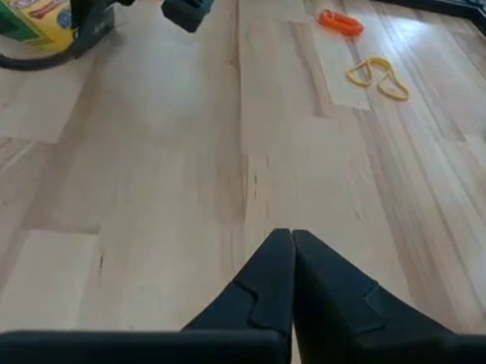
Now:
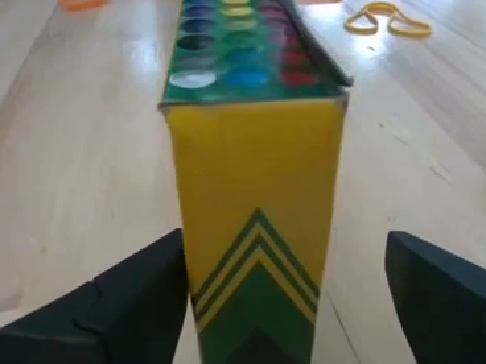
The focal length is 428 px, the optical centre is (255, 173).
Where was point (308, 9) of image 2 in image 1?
[324, 48]
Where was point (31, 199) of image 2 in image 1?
[106, 167]
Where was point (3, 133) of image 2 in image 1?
[87, 109]
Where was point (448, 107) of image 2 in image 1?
[388, 168]
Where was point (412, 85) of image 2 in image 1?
[373, 143]
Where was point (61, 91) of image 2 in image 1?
[127, 82]
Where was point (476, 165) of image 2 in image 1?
[384, 216]
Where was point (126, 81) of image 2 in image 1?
[174, 84]
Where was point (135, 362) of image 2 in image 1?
on the gripper
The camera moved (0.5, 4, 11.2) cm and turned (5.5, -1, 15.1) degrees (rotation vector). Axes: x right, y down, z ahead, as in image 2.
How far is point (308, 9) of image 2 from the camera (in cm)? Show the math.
In image 1: (324, 48)
Lens distortion: small
Corrected for the turn = (324, 48) rotated by (-5.5, 1, -15.1) degrees = (301, 77)
Parallax in y = 77 - 9 = 68 px
Pixels from centre = 77 - 173 = -96 px
Depth = (focal length * move down - pixels from centre * move ahead) / parallax = (428 * 4 - (-96) * 11.2) / 68 = (1712 - (-1075.2)) / 68 = 2787.2 / 68 = 41.0 cm
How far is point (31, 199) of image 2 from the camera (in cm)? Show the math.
In image 1: (106, 167)
Lens distortion: small
Corrected for the turn = (106, 167) rotated by (-5.5, 1, -15.1) degrees = (122, 246)
Parallax in x = 122 - 31 = 91 px
Pixels from centre = 122 - 255 = -133 px
Depth = (focal length * move right - pixels from centre * move ahead) / parallax = (428 * 0.5 - (-133) * 11.2) / 91 = (214 - (-1489.6)) / 91 = 1703.6 / 91 = 18.7 cm
